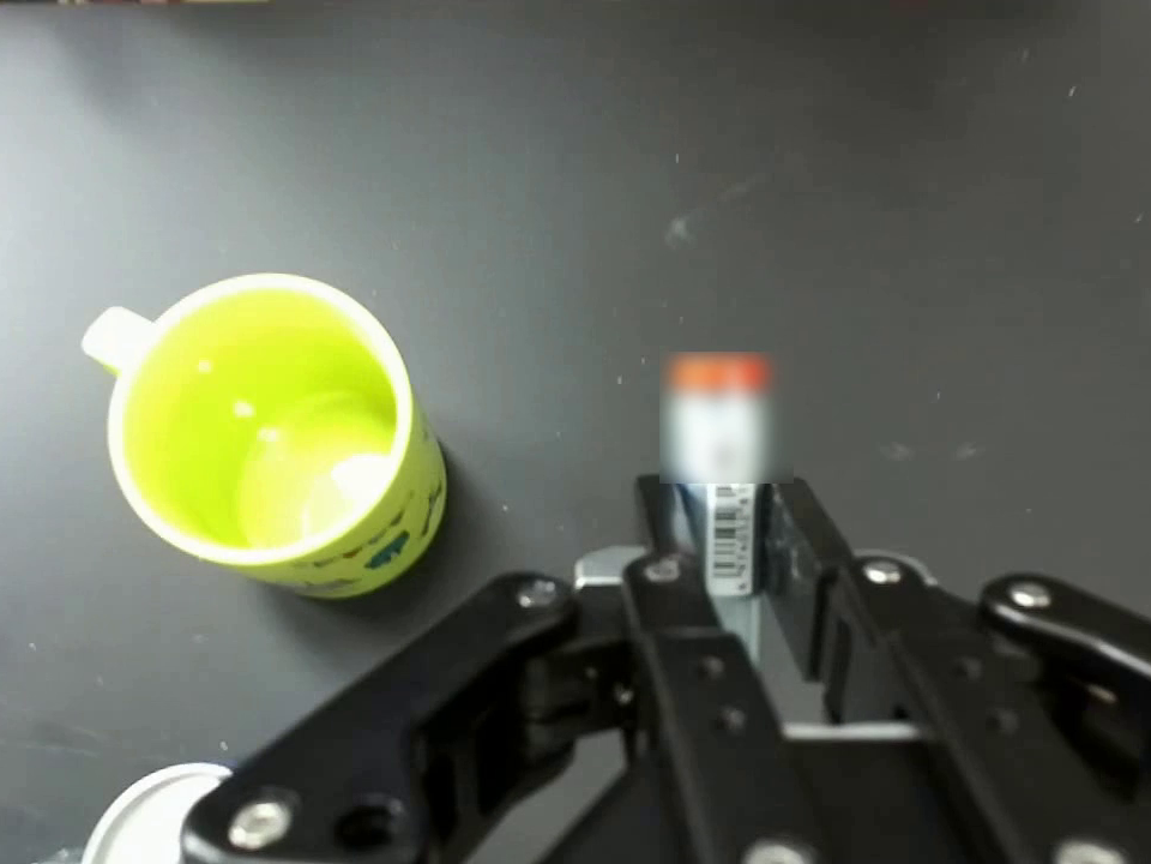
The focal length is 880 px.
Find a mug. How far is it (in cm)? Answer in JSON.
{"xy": [278, 466], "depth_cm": 33.6}
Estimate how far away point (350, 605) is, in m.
0.33
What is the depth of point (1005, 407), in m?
0.36
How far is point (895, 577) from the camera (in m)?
0.13
